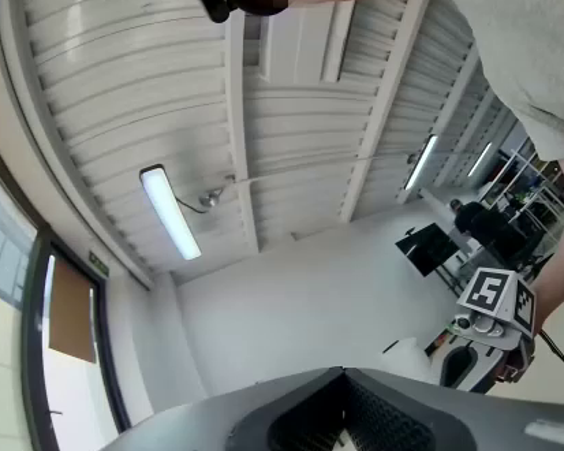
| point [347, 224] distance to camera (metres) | 3.67 |
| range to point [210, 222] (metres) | 2.70 |
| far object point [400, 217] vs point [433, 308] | point [400, 217] |
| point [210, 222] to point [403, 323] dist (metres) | 2.87 |
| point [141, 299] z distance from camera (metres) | 2.29 |
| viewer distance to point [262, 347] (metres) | 2.27 |
